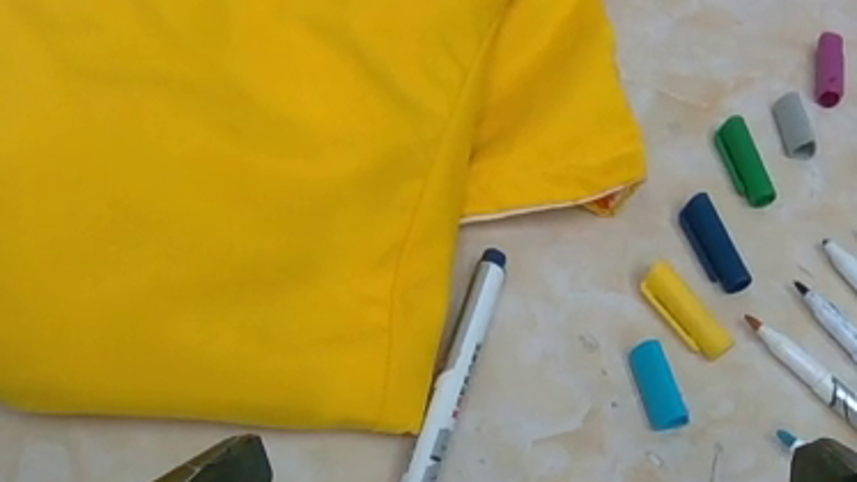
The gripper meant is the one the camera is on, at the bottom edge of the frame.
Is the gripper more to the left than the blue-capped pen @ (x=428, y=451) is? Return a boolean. false
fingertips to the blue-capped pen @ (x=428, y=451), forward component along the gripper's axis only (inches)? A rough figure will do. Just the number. 3
